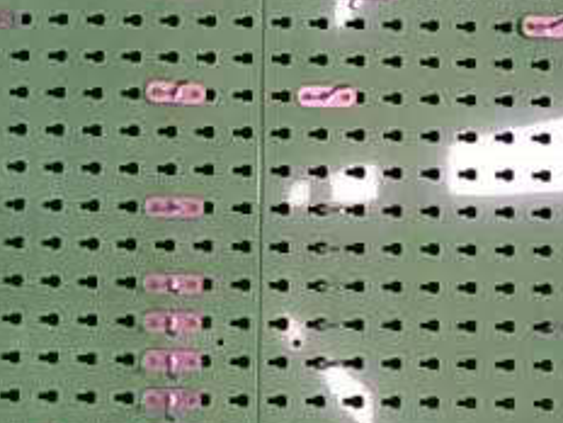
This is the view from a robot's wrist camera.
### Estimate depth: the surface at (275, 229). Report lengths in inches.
27.6 in

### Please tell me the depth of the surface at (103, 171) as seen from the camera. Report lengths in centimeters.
66.3 cm

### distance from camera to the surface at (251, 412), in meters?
0.696 m

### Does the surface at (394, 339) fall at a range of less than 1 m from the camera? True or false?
true

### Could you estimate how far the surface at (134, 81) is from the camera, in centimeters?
67.0 cm

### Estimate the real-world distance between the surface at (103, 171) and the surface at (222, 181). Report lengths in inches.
6.2 in

